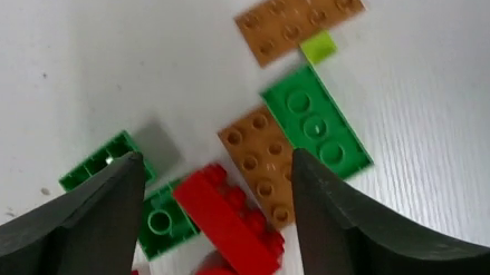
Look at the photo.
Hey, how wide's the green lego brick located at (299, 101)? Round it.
3 centimeters

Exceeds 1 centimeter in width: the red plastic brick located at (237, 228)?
yes

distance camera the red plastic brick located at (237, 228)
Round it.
22 centimeters

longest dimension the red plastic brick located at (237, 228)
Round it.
6 centimeters

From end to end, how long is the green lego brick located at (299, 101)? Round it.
6 centimeters

